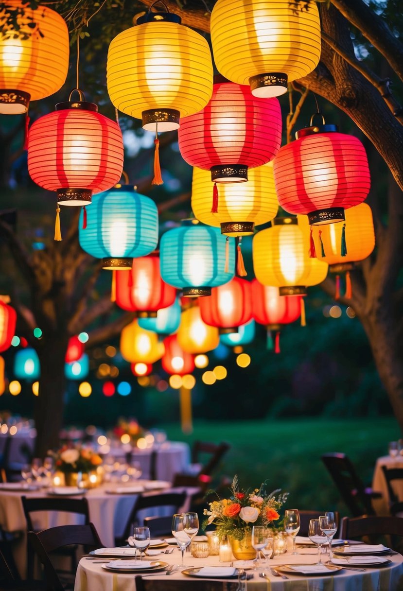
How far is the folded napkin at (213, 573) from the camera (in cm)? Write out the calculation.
Opposite edges: (193, 573), (238, 573)
Real size: about 19.5 cm
Apparent size = 238 - 193 = 45 px
Focal length: about 730 px
Depth = focal length * real size / apparent size = 730 * 19.5 / 45 = 316.3 cm
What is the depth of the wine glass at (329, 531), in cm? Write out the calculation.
Opposite edges: (325, 513), (332, 555)
Real size: about 20.2 cm
Apparent size = sqrt((332 - 325)^2 + (555 - 513)^2) = 43 px
Depth = focal length * real size / apparent size = 730 * 20.2 / 43 = 342.9 cm
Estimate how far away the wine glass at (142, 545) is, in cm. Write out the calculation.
Opposite edges: (140, 526), (140, 560)
Real size: about 15.3 cm
Apparent size = 560 - 526 = 34 px
Depth = focal length * real size / apparent size = 730 * 15.3 / 34 = 328.5 cm
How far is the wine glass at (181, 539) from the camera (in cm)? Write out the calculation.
Opposite edges: (175, 514), (181, 564)
Real size: about 23.3 cm
Apparent size = sqrt((181 - 175)^2 + (564 - 514)^2) = 50 px
Depth = focal length * real size / apparent size = 730 * 23.3 / 50 = 340.2 cm
